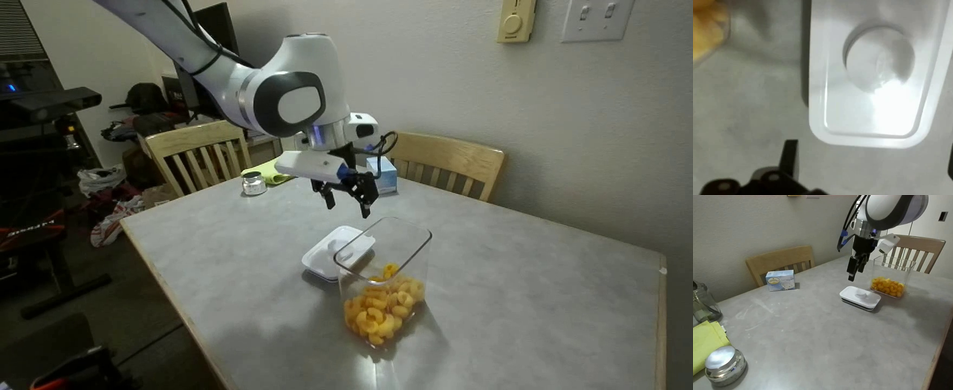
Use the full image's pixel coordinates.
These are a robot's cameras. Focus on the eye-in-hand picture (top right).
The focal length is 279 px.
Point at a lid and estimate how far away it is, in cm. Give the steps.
Position in the image: (847, 112)
Endpoints: (809, 60), (948, 65)
Apparent size = sqrt((948 - 809)^2 + (65 - 60)^2) = 139 px
Real size: about 12.3 cm
Distance from the camera = focal length * real size / apparent size = 279 * 12.3 / 139 = 24.7 cm
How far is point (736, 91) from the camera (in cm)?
27.2
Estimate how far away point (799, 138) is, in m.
0.294
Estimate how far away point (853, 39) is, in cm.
23.9
